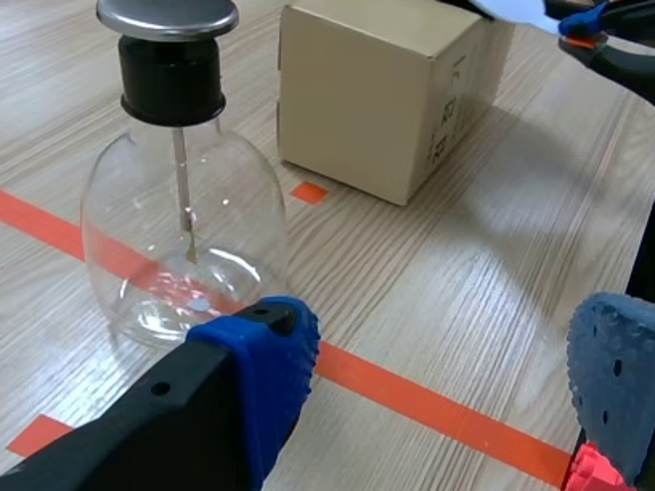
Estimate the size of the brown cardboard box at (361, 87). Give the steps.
Actual span: about 13.5 cm
Endpoints: (295, 162), (436, 2)
Span in the image = sqrt((436 - 295)^2 + (162 - 2)^2) = 213 px
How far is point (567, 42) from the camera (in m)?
0.406
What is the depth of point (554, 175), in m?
0.463
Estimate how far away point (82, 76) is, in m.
0.486
